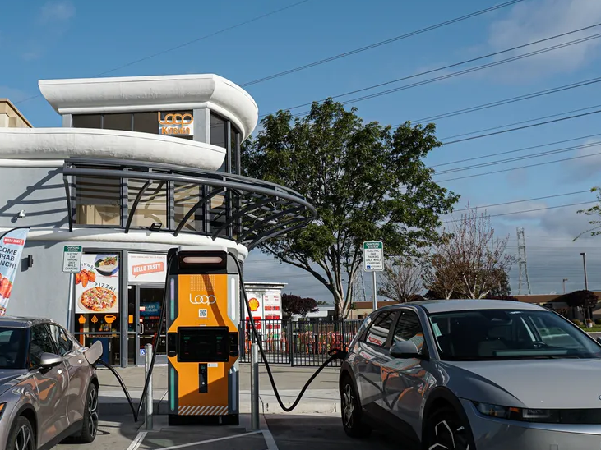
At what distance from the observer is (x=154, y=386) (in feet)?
44.8

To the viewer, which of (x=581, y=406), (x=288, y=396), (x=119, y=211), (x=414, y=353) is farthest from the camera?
(x=119, y=211)

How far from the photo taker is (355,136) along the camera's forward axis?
27864 mm

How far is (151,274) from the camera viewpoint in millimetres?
17722

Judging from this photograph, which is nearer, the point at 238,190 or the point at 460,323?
the point at 460,323

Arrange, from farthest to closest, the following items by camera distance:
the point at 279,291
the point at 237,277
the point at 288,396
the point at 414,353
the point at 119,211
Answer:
the point at 279,291 → the point at 119,211 → the point at 288,396 → the point at 237,277 → the point at 414,353

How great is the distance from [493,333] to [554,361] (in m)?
0.73

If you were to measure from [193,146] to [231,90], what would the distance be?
2.98 meters

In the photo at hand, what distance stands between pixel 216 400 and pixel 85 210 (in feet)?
32.3

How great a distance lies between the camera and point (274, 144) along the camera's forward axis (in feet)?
93.6

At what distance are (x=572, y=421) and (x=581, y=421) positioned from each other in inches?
2.4

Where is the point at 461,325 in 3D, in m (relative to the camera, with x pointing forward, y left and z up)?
(6.70, -1.56, -0.98)

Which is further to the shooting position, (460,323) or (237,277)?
(237,277)

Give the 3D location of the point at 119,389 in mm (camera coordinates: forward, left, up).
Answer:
(13160, 3618, -3299)

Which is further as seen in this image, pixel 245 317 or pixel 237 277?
pixel 245 317

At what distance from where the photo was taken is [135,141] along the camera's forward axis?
17.4m

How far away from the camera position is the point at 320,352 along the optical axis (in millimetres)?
18123

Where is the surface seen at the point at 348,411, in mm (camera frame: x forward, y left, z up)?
(8606, -600, -2379)

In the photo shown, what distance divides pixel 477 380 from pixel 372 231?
2191 centimetres

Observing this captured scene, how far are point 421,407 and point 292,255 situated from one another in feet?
77.9

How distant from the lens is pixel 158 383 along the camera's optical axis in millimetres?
14181

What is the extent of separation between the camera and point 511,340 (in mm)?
6511

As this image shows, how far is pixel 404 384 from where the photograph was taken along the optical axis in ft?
21.8
